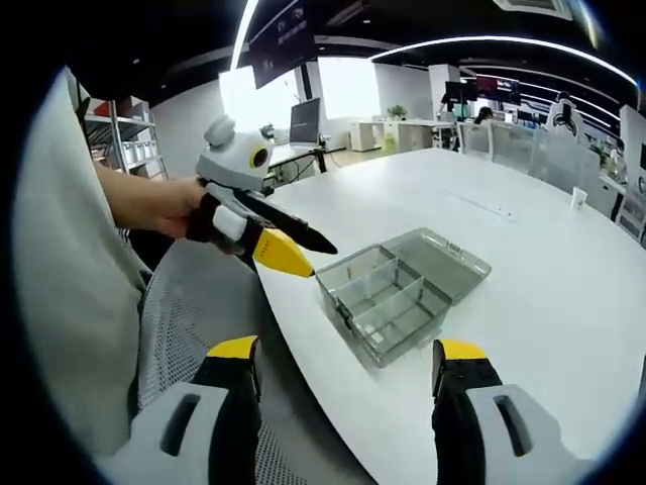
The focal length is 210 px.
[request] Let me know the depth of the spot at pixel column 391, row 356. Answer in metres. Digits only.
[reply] 0.228
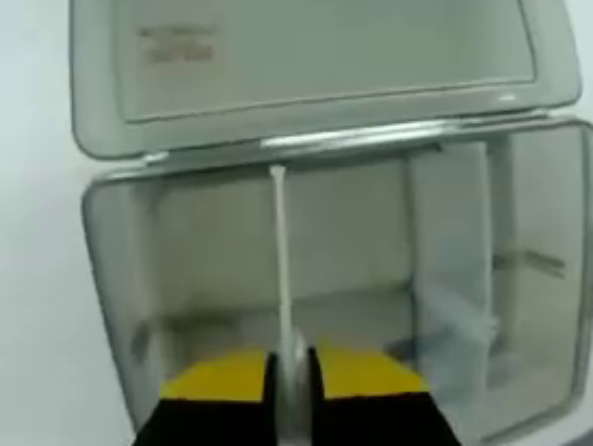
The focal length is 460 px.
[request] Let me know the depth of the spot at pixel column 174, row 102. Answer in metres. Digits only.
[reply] 0.125
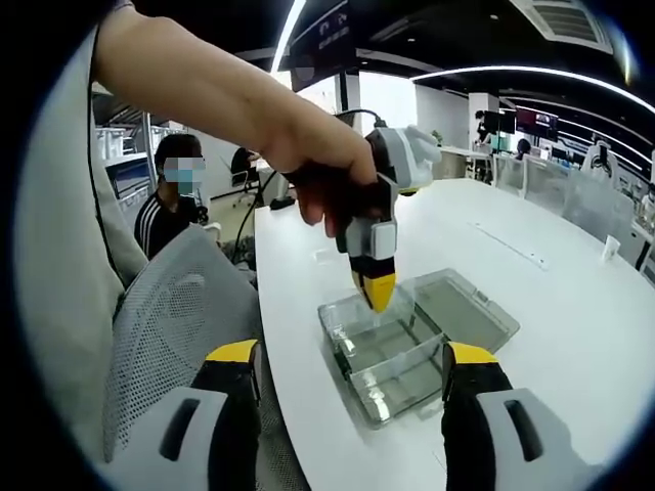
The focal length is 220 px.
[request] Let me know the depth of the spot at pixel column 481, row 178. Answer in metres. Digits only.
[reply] 3.334
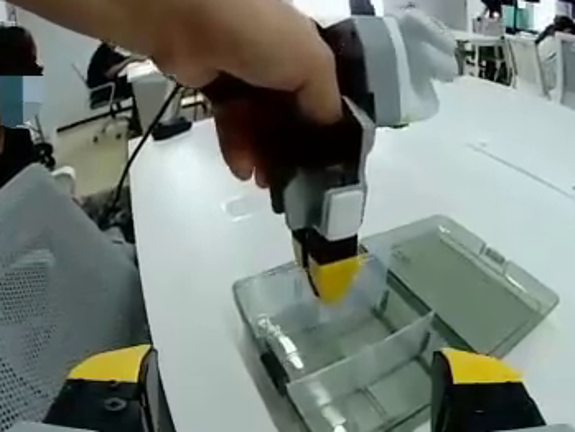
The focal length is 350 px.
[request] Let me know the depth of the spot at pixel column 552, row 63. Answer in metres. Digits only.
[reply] 1.286
